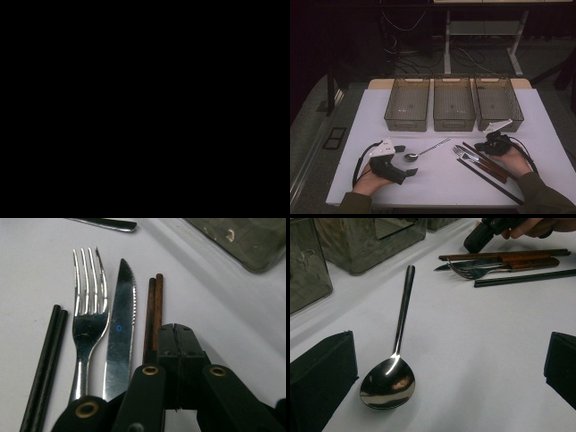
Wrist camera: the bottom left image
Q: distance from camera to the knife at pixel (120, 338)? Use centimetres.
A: Approximately 11.5 centimetres.
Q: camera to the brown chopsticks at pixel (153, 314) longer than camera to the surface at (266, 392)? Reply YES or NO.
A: YES.
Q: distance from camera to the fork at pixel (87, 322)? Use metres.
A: Estimated at 0.124 metres.
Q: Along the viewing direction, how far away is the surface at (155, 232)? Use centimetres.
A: Roughly 15.1 centimetres.
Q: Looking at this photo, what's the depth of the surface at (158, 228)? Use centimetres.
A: The depth is 15.2 centimetres.
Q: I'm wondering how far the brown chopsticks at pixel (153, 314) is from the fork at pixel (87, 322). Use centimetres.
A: I get 4.2 centimetres.
